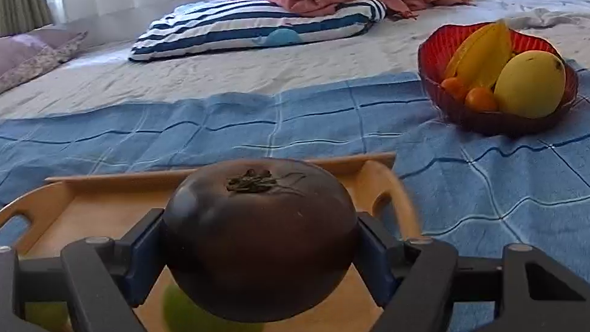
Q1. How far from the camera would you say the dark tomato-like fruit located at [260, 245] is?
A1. 11.0 centimeters

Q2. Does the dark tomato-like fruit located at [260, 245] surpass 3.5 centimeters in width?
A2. yep

